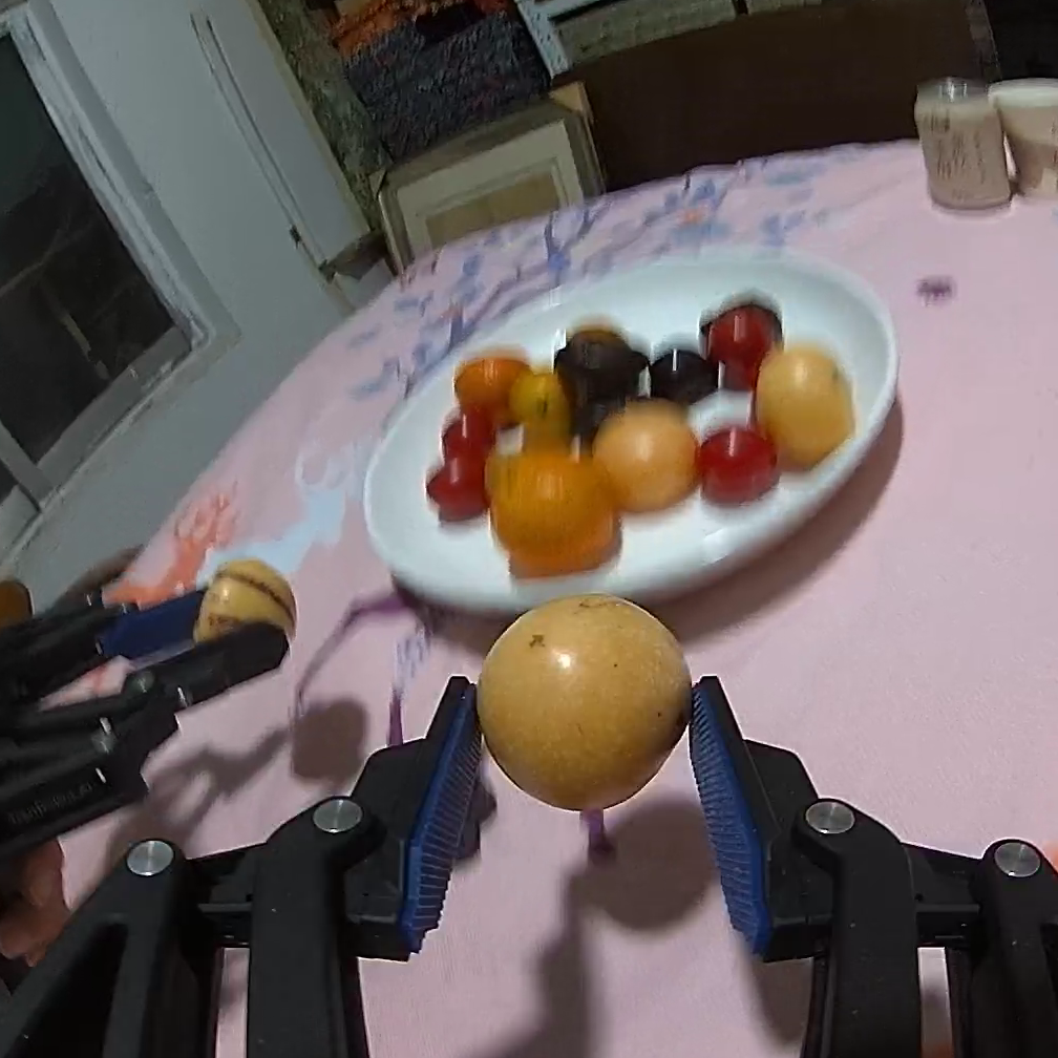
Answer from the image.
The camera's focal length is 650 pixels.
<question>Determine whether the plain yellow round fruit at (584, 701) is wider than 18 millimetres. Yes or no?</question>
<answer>Yes.</answer>
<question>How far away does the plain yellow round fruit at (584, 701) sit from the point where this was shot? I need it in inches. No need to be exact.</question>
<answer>4</answer>
